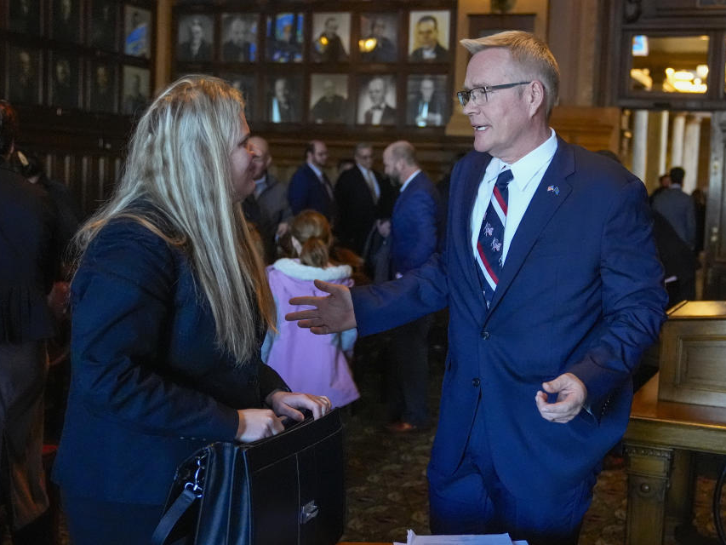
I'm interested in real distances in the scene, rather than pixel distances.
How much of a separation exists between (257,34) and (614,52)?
14.4 feet

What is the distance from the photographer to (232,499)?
1.69 metres

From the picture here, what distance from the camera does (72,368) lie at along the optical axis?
186 cm

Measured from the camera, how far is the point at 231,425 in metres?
1.87

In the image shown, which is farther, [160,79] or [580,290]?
[160,79]

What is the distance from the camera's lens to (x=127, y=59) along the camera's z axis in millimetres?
10722

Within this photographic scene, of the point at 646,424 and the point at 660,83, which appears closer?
the point at 646,424

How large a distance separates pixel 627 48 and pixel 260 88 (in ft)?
14.7

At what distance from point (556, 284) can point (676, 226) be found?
336 inches

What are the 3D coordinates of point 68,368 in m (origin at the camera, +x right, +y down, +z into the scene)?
(-1.64, 0.53, 5.05)

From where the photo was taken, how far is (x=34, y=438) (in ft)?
11.1

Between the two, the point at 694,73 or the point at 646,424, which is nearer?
the point at 646,424

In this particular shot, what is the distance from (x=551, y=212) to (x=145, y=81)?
9.49 metres

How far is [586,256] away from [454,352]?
468mm

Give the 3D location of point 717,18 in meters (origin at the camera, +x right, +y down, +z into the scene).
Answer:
(3.92, -2.81, 9.93)

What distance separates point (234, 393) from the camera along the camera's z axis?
2.04 meters

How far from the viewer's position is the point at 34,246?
324 cm

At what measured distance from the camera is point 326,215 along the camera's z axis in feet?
27.0

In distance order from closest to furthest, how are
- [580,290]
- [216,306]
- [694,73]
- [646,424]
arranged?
[216,306] → [580,290] → [646,424] → [694,73]

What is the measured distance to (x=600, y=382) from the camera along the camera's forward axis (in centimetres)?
221

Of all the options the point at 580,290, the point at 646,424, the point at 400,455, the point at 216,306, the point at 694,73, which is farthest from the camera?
the point at 694,73

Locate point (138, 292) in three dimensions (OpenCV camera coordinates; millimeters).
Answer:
(-443, 39, 1784)

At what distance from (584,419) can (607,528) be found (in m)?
2.15
